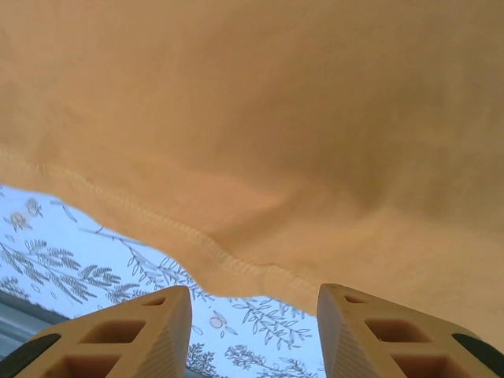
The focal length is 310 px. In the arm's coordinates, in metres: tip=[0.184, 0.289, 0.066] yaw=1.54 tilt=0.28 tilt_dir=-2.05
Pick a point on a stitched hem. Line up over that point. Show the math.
Stitched hem: at (228, 264)
Where the gripper would land: (284, 224)
Offset right in the picture ≈ -0.028 m
Offset up in the picture ≈ -0.025 m
Picture right, in the arm's axes = (cos(yaw), sin(yaw)) = (cos(1.54), sin(1.54)) = (0.031, 1.000)
Picture up, in the arm's axes = (-sin(yaw), cos(yaw)) = (-1.000, 0.031)
Move = offset right × picture right + offset up × picture up = -0.028 × (0.031, 1.000) + (-0.025) × (-1.000, 0.031) = (0.024, -0.029) m
New position = tip + move = (0.184, 0.289) + (0.024, -0.029) = (0.208, 0.260) m
Length of the move = √(0.024² + (-0.029)²) = 0.038 m
Lined up before the move (within 0.02 m)? 0.038 ≥ 0.02, so no
